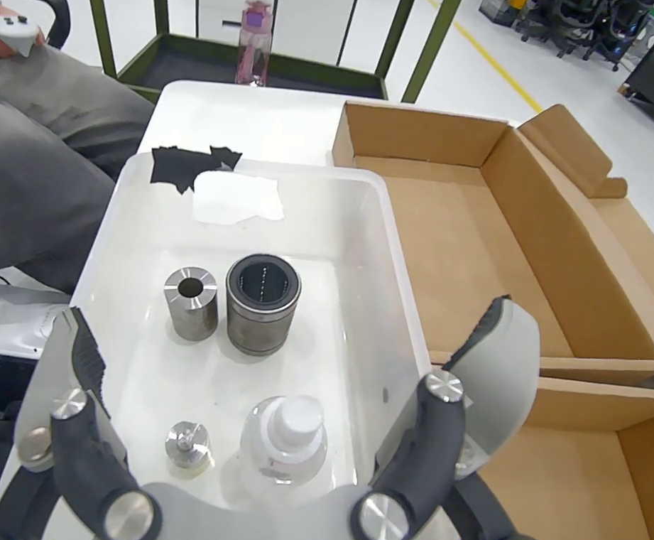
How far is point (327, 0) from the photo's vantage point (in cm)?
169.3

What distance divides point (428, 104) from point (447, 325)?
2164 mm

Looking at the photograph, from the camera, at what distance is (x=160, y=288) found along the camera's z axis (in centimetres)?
28.6

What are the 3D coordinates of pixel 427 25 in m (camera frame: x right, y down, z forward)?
(0.898, -2.222, 3.268)

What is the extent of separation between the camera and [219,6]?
167.1cm

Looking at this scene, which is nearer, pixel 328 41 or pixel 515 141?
pixel 515 141

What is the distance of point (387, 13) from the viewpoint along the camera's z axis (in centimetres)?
332.2

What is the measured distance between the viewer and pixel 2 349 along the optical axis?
41.0cm

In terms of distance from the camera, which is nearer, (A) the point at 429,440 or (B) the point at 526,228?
(A) the point at 429,440

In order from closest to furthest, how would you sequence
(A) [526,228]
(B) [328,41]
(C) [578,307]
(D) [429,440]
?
(D) [429,440] → (C) [578,307] → (A) [526,228] → (B) [328,41]

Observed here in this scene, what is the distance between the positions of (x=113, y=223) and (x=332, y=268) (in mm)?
199

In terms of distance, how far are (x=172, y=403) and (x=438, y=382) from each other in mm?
213

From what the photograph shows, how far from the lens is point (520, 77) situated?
9.352 ft

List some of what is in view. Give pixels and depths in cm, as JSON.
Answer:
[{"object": "pink bottle", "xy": [253, 38], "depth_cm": 76.6}]

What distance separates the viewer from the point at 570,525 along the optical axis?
0.800 feet

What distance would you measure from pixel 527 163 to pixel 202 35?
77.47 inches

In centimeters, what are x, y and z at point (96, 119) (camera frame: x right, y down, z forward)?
(-39.1, -25.8, 52.6)

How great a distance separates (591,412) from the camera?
0.853 feet
